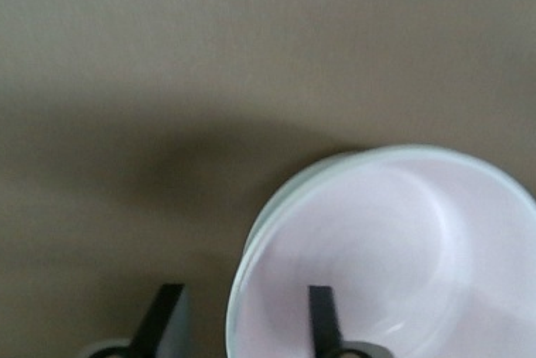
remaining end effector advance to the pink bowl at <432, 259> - 6.0 cm
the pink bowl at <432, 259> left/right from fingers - right: 7.2 cm
